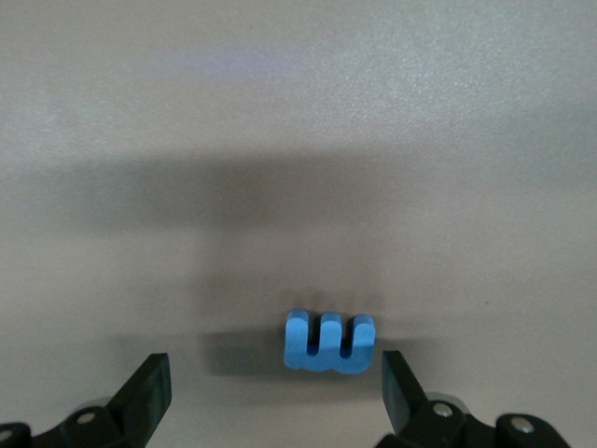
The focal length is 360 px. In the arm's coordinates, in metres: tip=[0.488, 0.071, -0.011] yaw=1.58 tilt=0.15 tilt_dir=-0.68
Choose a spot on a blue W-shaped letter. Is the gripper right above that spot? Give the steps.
Blue W-shaped letter: pixel (329, 342)
Spot straight below the gripper: (277, 356)
Gap right in the picture ≈ 0.024 m
Gap up in the picture ≈ 0.015 m
Picture right, in the arm's axes = (cos(yaw), sin(yaw)) = (cos(1.58), sin(1.58)) = (-0.009, 1.000)
Picture up, in the arm's axes = (-sin(yaw), cos(yaw)) = (-1.000, -0.009)
Move = gap right × picture right + gap up × picture up = 0.024 × (-0.009, 1.000) + 0.015 × (-1.000, -0.009) = (-0.015, 0.024) m
Goal = tip + move = (0.488, 0.071) + (-0.015, 0.024) = (0.473, 0.095) m
Length of the move = √((-0.015)² + 0.024²) = 0.028 m
Lined up (within 0.02 m)? 0.028 ≥ 0.02, so no
